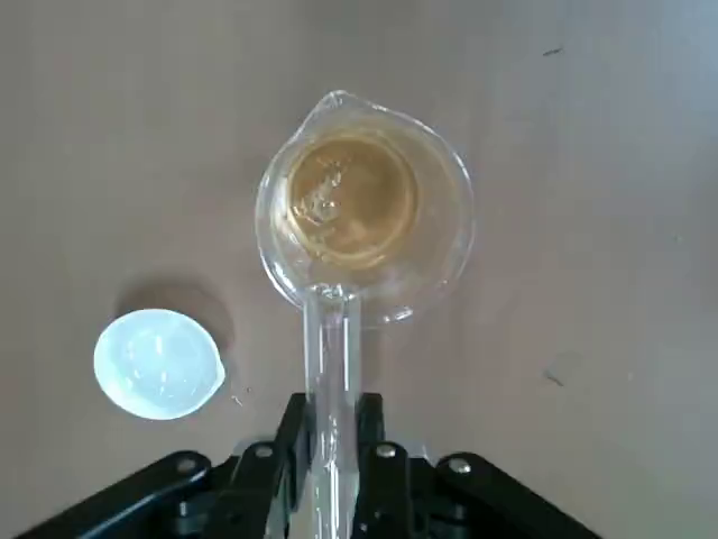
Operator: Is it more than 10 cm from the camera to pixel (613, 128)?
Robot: Yes
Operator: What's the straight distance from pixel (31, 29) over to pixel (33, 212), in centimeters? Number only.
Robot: 8.8
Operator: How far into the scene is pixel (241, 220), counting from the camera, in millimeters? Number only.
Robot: 243
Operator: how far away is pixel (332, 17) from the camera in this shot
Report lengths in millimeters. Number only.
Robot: 219
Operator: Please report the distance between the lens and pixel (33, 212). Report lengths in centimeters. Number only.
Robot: 22.9
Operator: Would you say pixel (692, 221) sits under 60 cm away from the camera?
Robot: Yes
